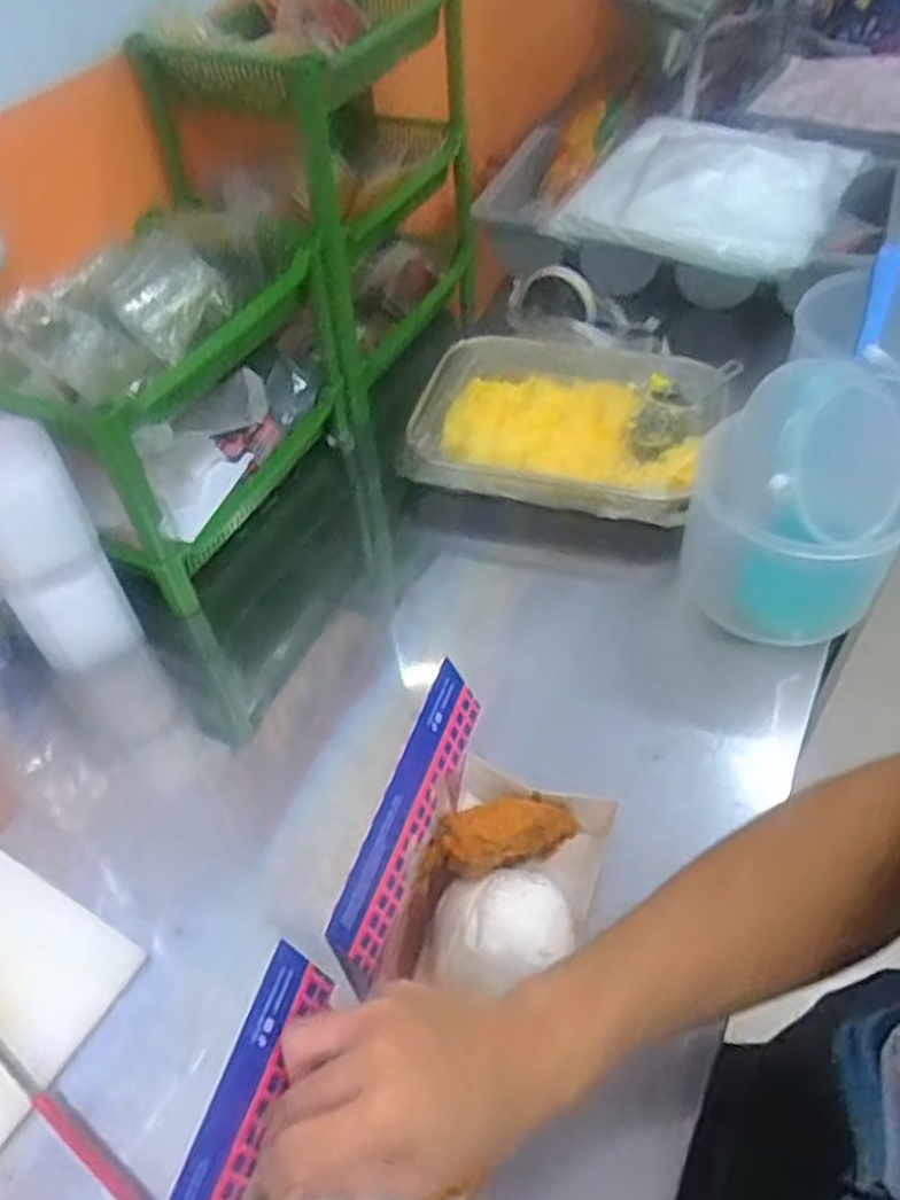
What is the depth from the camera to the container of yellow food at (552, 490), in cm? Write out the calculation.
Opposite edges: (417, 399), (702, 443)
Real size across the line of sight ≈ 27.9 cm
Size in the image = √((702 - 417)² + (443 - 399)²) = 288 px
Focal length ≈ 860 px
Depth = focal length × real size / size in the image = 860 × 27.9 / 288 = 83.3 cm
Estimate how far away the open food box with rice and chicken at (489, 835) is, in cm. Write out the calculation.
Opposite edges: (476, 701), (345, 1002)
Real size across the line of sight ≈ 19.7 cm
Size in the image = √((476 - 345)² + (1002 - 701)²) = 328 px
Depth = focal length × real size / size in the image = 860 × 19.7 / 328 = 51.7 cm
